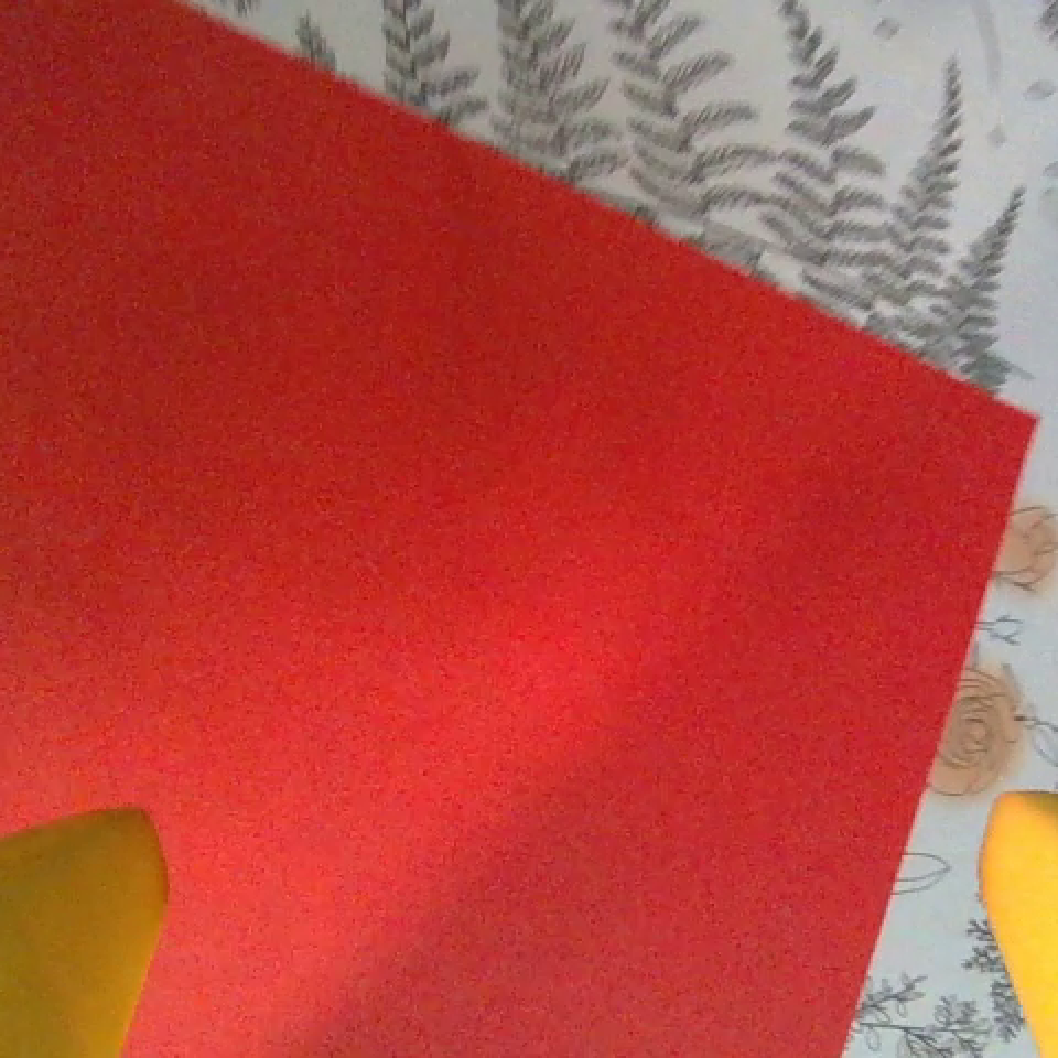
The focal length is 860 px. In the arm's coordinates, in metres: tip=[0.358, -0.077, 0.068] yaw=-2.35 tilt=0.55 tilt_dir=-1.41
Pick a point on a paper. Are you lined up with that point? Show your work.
Paper: pixel (415, 574)
Spot straight below the gripper: (464, 735)
Error right in the image ~ -0.008 m
Error up in the image ~ 0.026 m
Image right, in the arm's axes = (cos(yaw), sin(yaw)) = (cos(-2.35), sin(-2.35)) = (-0.703, -0.711)
Image up, in the arm's axes = (-sin(yaw), cos(yaw)) = (0.711, -0.703)
Move = error right * image right + error up * image up = -0.008 * (-0.703, -0.711) + 0.026 * (0.711, -0.703) = (0.024, -0.013) m
Target = tip + move = (0.358, -0.077) + (0.024, -0.013) = (0.382, -0.090) m
Distance to move = sqrt(0.024**2 + (-0.013)**2) = 0.027 m
Lined up (within 0.02 m)? 0.027 >= 0.02, so no
